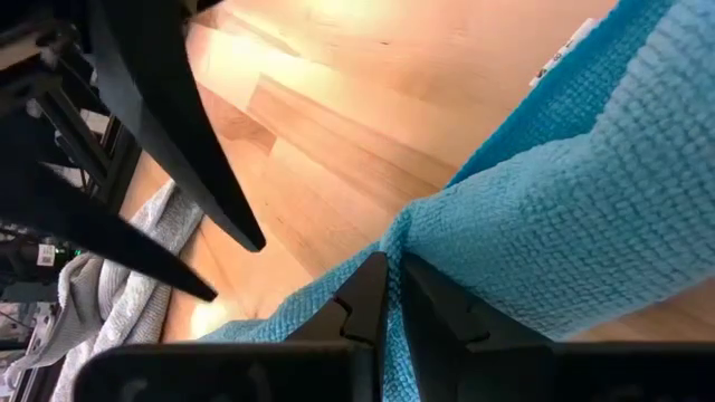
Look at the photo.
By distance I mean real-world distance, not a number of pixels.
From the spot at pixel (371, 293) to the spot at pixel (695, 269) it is 6.3 cm.
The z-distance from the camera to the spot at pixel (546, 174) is 7.7 cm.
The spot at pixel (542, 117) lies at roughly 9.3 cm from the camera.
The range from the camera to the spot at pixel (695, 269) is 6.9 cm.
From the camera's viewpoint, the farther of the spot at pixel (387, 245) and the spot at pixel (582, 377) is the spot at pixel (387, 245).
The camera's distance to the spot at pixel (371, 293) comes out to 7.7 cm.
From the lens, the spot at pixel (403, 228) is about 9.9 cm away.
